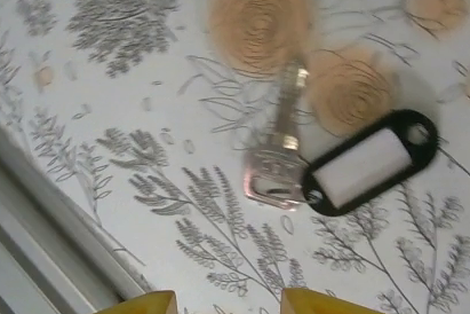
Q: Which way in the image should the black tag at 369,162 be dragged so it ends up nearer the silver key at 276,152, left or right?
A: left
Q: The arm sets a ruler down so it separates the black tag at 369,162 from the silver key at 276,152. Which side of the ruler is the black tag at 369,162 on in the image, right or left?
A: right
